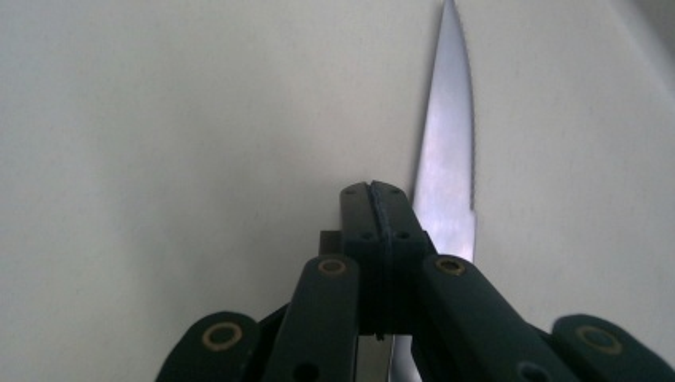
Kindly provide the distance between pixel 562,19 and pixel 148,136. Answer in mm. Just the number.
143
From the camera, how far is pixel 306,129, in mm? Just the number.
115
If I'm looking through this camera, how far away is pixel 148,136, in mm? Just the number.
120
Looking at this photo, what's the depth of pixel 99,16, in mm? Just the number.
126
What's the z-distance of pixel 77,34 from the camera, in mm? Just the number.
126
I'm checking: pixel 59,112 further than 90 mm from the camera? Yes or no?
yes
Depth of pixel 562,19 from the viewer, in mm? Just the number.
110
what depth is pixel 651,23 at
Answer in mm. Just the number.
106
